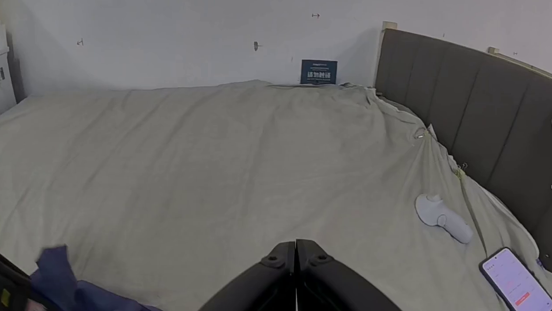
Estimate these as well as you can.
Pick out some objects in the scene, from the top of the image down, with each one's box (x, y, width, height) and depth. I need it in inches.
dark blue box: [300, 60, 37, 24]; 47.6 in
white VR controller: [415, 194, 58, 50]; 16.5 in

